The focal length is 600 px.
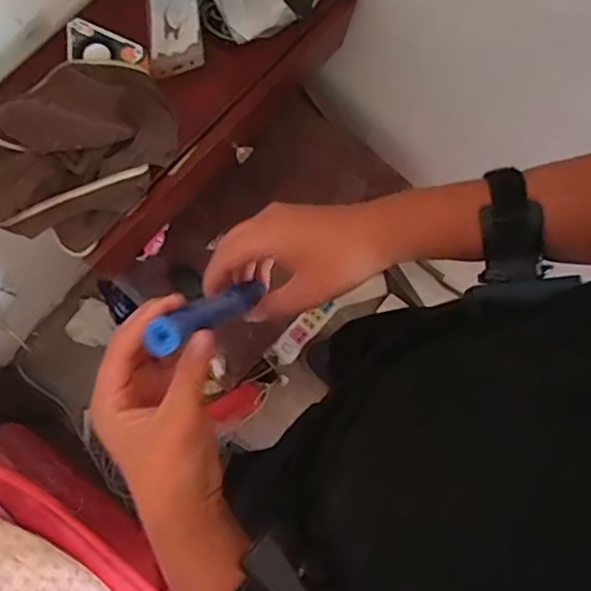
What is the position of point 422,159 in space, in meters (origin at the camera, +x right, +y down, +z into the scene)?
(0.189, -0.206, 0.901)

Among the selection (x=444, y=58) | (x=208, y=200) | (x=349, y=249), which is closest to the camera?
(x=349, y=249)

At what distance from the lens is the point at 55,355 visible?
48.24 inches

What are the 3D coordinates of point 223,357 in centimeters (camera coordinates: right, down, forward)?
(-10.5, 8.6, 85.4)

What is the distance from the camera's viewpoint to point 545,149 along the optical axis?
0.79 meters

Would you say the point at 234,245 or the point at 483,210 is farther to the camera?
the point at 234,245

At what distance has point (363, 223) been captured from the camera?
41.7 cm

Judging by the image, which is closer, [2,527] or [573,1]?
[573,1]

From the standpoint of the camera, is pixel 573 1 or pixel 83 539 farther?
pixel 83 539

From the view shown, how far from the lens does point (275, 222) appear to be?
0.43 meters

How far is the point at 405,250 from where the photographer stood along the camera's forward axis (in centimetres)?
41.4

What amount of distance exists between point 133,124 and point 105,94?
0.04m

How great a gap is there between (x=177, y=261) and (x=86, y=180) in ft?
1.04

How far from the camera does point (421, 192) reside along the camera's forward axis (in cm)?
40.9

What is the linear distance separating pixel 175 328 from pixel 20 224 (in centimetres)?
34.2

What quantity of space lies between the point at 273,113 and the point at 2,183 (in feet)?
1.50

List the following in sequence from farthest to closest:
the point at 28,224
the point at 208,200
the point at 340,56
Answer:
the point at 208,200 → the point at 340,56 → the point at 28,224

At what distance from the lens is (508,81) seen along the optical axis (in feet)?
2.42

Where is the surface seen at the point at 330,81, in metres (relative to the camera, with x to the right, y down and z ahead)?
(0.051, -0.324, 0.886)

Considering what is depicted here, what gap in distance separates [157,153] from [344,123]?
411mm

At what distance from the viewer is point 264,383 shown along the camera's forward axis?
4.068 feet

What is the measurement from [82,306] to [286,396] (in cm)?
47.6

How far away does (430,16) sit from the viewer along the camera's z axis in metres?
0.72
